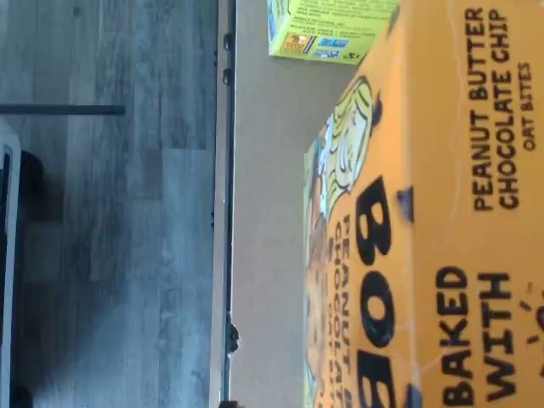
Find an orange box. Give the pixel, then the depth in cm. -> (443, 221), 11.4 cm
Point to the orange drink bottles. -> The camera can't see the orange drink bottles from here.
